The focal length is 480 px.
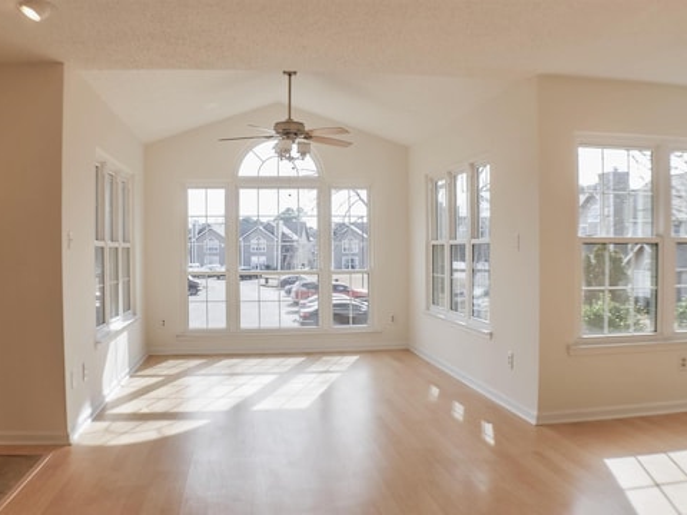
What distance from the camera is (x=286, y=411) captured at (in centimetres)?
392

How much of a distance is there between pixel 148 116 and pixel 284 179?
1.87 m

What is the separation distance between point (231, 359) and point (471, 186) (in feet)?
10.9

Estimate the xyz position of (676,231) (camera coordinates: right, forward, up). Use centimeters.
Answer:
(273, 417, 22)

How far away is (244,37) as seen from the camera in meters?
2.90

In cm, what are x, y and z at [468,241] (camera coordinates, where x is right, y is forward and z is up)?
(122, 485, 16)

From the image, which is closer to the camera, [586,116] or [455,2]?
[455,2]

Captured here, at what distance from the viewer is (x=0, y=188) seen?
10.2 ft

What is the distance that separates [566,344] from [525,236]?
86 centimetres

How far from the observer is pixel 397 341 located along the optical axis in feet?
21.0

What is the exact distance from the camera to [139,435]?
3.36m

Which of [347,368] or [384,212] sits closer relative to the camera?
[347,368]

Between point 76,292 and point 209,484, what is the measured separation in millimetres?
1705

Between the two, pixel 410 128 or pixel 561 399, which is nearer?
pixel 561 399

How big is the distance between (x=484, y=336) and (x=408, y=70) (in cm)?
241

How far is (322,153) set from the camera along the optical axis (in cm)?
624

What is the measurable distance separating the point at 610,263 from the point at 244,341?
4093mm

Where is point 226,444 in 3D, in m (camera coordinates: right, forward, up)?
(-0.80, 3.24, -1.27)

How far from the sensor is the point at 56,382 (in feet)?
10.4

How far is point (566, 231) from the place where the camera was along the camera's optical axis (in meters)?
3.76

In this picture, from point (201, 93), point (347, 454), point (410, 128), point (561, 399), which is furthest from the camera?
point (410, 128)

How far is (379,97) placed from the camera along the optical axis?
496 centimetres

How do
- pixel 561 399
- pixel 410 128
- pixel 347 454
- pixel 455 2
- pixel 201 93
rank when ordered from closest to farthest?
pixel 455 2
pixel 347 454
pixel 561 399
pixel 201 93
pixel 410 128
